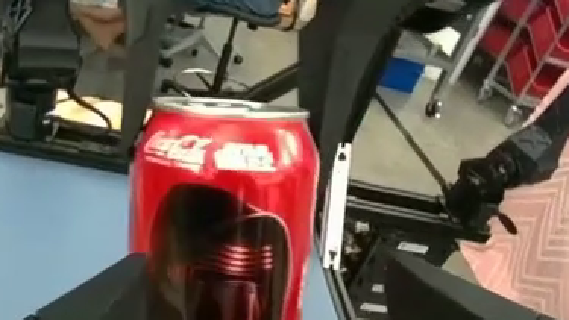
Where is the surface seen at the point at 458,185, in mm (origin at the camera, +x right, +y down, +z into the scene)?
(249, 39, 744)

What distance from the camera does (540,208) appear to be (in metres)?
2.38

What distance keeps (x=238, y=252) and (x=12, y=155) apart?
518mm

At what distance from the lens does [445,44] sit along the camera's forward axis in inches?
168.00

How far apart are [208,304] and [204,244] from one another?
18 millimetres

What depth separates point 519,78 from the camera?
17.793 ft

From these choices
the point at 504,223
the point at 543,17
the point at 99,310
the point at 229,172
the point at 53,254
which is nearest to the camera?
the point at 99,310

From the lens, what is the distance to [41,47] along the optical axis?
0.50 metres

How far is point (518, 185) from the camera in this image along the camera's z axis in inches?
27.40

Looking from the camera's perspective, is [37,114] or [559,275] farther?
[559,275]

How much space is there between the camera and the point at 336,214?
0.59 meters

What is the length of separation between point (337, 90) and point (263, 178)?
91 millimetres

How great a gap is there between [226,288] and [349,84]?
0.357 ft

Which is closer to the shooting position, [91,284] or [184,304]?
[91,284]

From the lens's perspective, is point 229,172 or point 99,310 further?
point 229,172

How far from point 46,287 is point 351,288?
1.530 feet

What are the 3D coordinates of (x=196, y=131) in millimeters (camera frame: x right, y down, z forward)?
(-24, -8, 130)

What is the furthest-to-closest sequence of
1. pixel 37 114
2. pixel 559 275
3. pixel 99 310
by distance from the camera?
pixel 559 275 > pixel 37 114 > pixel 99 310

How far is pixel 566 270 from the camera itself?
2.15 meters

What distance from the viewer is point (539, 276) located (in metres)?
2.26

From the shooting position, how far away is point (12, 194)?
489 mm

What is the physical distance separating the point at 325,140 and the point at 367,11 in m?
0.05

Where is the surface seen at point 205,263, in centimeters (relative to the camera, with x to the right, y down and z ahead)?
(-2.2, 2.8, 13.2)
